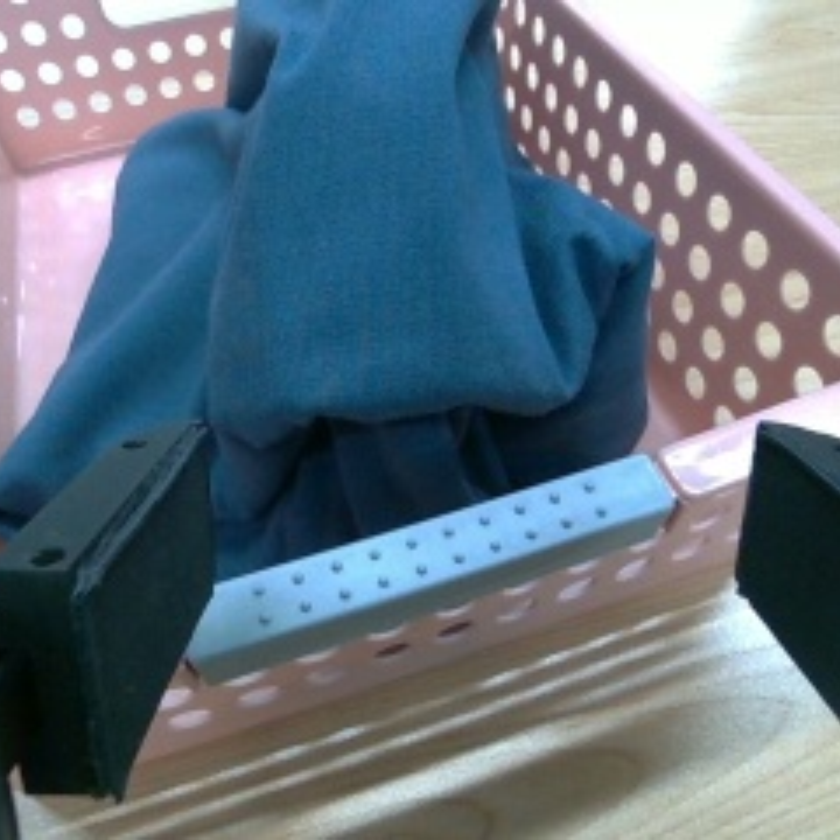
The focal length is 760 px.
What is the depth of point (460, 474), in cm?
15.3
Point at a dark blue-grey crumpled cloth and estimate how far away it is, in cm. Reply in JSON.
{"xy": [407, 264], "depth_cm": 13.4}
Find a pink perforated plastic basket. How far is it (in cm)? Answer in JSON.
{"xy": [792, 299], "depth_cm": 17.1}
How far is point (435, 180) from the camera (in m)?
0.13
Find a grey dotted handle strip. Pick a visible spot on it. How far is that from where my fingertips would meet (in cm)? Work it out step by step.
Where the fingertips would meet: at (477, 471), depth: about 11.4 cm
Grey dotted handle strip: at (442, 561), depth: about 11.5 cm
Forward = object depth - fingertip depth = 11.5 - 11.4 = 0.1 cm
Right of the fingertips: about -0.5 cm
Down from the fingertips: about 1.4 cm
Straight-line distance = sqrt(forward^2 + right^2 + down^2) = sqrt(0.1^2 + (-0.5)^2 + 1.4^2) = 1.5 cm
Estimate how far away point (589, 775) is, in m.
0.17
